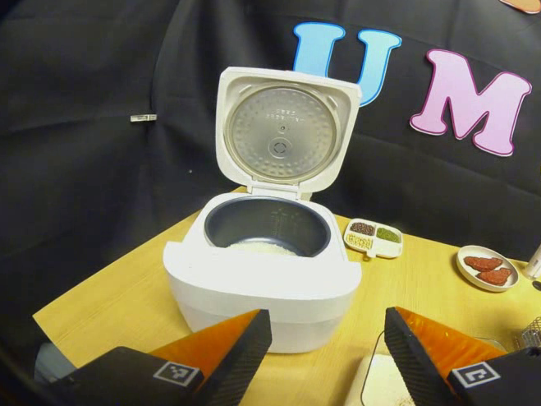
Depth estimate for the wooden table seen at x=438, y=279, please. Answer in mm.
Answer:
496 mm
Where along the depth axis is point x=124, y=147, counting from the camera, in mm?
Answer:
820 mm
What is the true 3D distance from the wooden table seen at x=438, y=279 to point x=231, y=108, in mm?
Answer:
602 mm
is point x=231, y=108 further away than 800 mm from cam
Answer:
nope
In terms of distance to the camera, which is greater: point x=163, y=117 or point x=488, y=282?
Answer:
point x=163, y=117
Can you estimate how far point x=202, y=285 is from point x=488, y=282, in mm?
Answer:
648 mm
